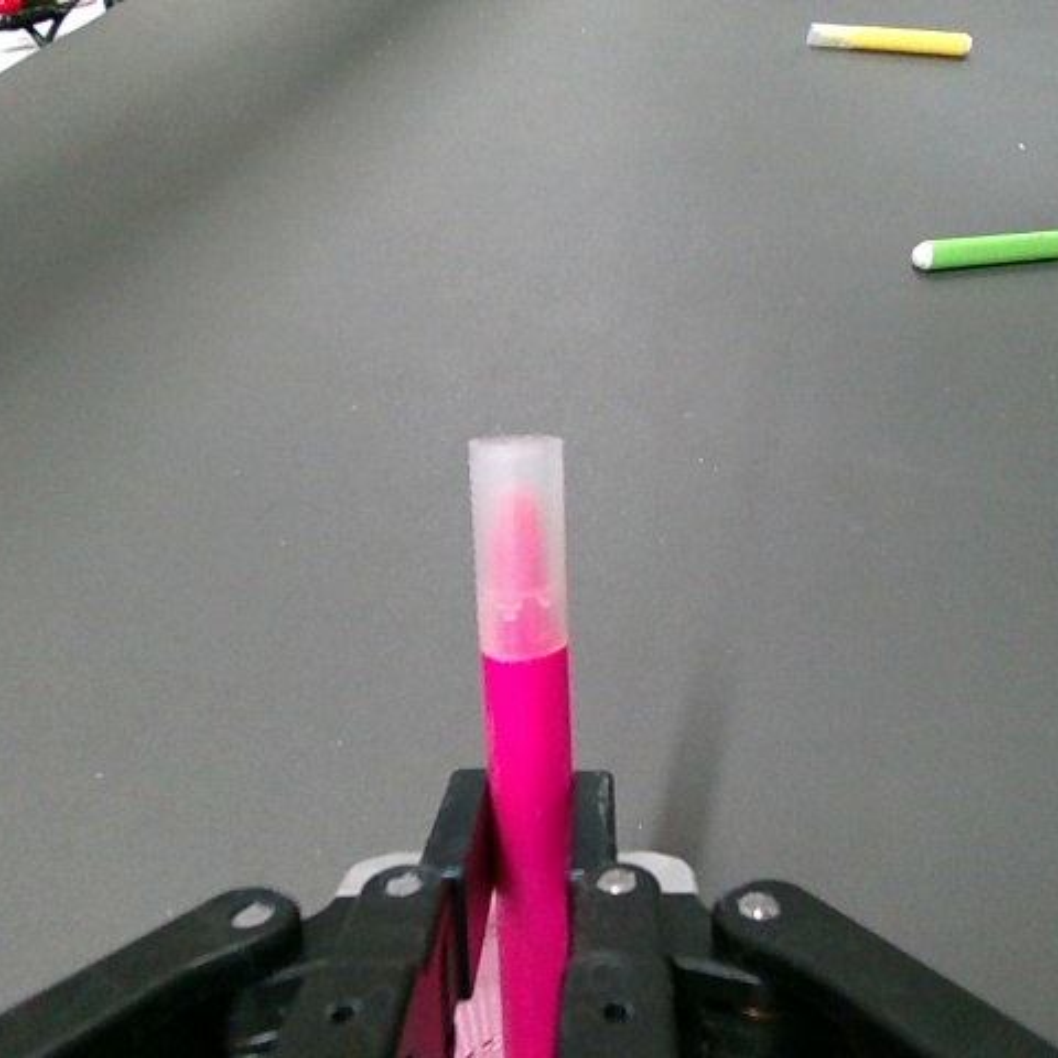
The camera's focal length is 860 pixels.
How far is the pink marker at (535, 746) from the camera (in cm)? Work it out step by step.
Real span ≈ 1.3 cm
Edges: (487, 748), (569, 745)
Apparent span = √((569 − 487)² + (748 − 745)²) = 82 px
Distance from the camera = focal length × real span / apparent span = 860 × 1.3 / 82 = 13.6 cm
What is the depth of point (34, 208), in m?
0.465
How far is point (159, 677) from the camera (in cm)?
29.1
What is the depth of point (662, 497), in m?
0.359
